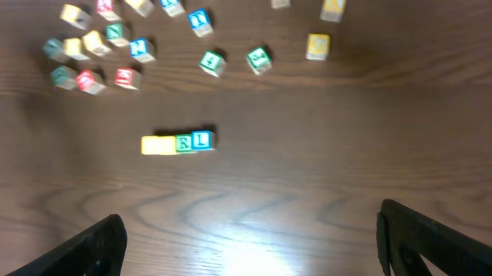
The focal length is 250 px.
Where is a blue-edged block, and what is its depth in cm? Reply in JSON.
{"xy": [202, 137], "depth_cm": 41.1}
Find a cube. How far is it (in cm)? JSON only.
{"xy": [198, 18], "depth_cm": 43.1}
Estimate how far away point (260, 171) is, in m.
0.422
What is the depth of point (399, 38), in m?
0.405
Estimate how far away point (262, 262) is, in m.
0.409
